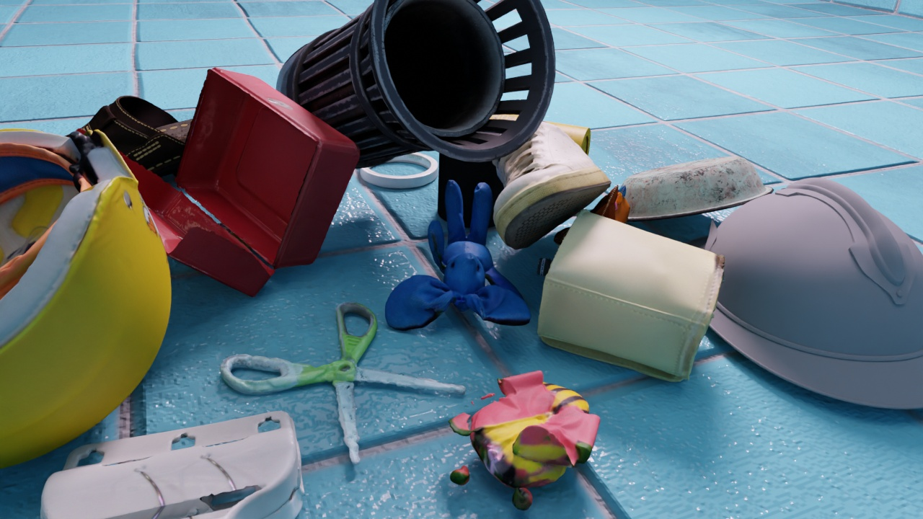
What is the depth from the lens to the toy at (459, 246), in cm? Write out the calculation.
Edges: (483, 183), (484, 320)
Real size across the view ≈ 11.4 cm
Apparent size = √((484 − 483)² + (320 − 183)²) = 137 px
Focal length ≈ 660 px
Distance from the camera = focal length × real size ÷ apparent size = 660 × 11.4 ÷ 137 = 54.9 cm
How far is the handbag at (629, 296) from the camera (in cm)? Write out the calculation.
Edges: (548, 270), (709, 325)
Real size across the view ≈ 12.7 cm
Apparent size = √((709 − 548)² + (325 − 270)²) = 170 px
Distance from the camera = focal length × real size ÷ apparent size = 660 × 12.7 ÷ 170 = 49.3 cm
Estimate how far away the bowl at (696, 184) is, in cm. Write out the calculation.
Edges: (627, 217), (771, 189)
Real size across the view ≈ 14.8 cm
Apparent size = √((771 − 627)² + (217 − 189)²) = 147 px
Distance from the camera = focal length × real size ÷ apparent size = 660 × 14.8 ÷ 147 = 66.4 cm
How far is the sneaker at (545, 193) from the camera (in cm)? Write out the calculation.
Edges: (495, 228), (587, 154)
Real size across the view ≈ 10.3 cm
Apparent size = √((587 − 495)² + (228 − 154)²) = 118 px
Distance from the camera = focal length × real size ÷ apparent size = 660 × 10.3 ÷ 118 = 57.6 cm
